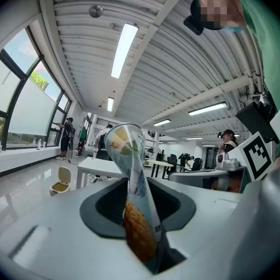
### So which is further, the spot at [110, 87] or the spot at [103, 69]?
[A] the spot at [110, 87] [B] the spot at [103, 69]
[A]

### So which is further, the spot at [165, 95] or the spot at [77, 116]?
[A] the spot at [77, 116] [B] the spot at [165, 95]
[A]

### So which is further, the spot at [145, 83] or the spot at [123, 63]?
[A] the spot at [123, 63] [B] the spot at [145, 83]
[B]

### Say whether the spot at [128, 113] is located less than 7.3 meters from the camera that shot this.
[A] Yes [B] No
[A]

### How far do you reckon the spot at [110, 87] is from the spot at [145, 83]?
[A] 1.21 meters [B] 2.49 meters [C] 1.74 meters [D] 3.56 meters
[A]

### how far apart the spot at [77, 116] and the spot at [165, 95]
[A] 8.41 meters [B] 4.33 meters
[B]

